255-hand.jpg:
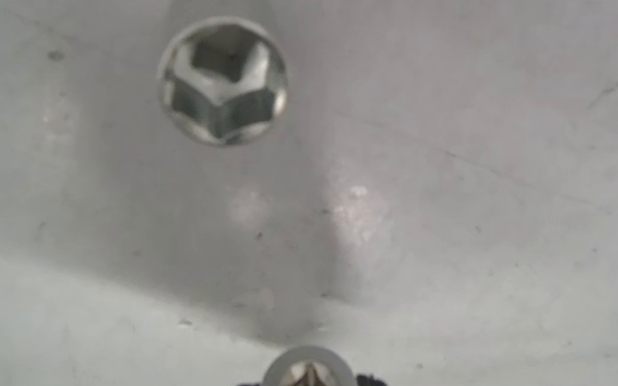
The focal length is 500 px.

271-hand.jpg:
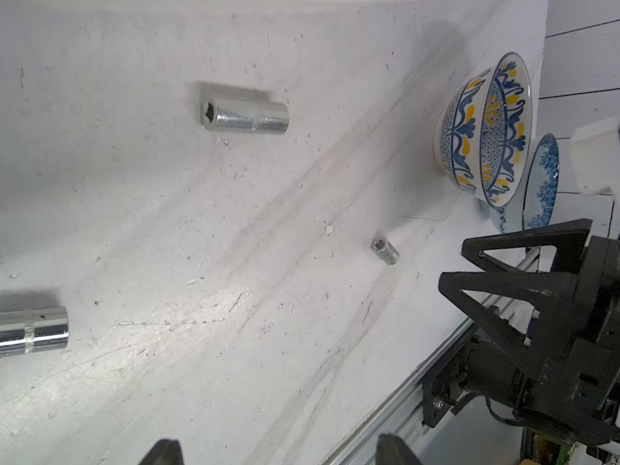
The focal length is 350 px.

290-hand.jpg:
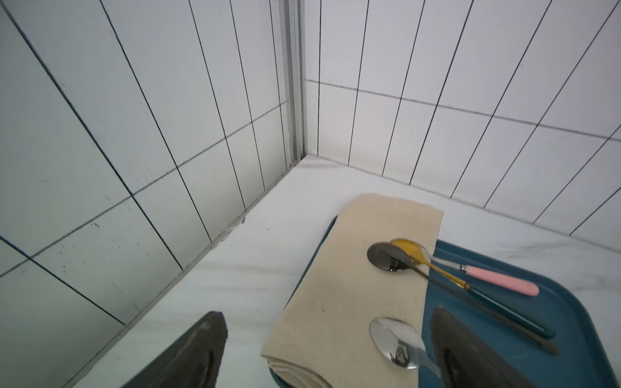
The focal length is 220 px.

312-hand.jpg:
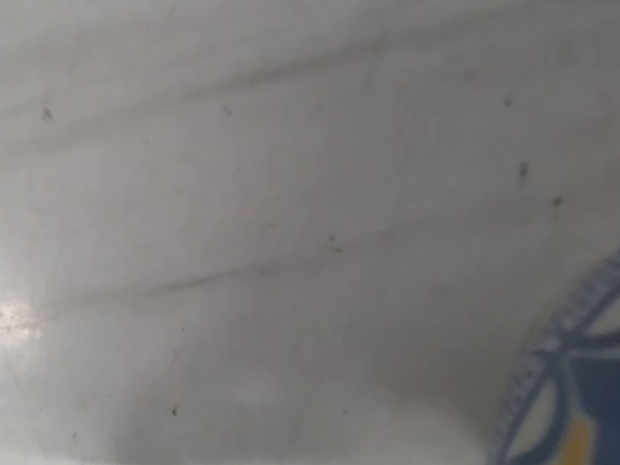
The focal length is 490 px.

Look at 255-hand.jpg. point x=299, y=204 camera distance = 9.3 cm
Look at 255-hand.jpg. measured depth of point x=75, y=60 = 6.9 cm
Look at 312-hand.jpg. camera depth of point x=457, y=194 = 10.2 cm
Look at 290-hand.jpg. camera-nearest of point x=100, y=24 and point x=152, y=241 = Point x=100, y=24
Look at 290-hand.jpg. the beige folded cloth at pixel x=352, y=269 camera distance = 26.9 cm
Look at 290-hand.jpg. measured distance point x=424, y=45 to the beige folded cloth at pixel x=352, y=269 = 33.3 cm
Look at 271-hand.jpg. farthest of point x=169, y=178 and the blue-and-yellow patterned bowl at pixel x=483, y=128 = The blue-and-yellow patterned bowl at pixel x=483, y=128
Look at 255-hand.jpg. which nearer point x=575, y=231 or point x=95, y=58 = Point x=95, y=58
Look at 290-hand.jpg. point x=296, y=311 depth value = 22.1 cm
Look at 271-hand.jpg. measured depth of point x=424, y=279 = 39.4 cm
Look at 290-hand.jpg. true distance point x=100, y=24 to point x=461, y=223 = 50.8 cm
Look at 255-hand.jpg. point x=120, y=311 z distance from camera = 10.0 cm
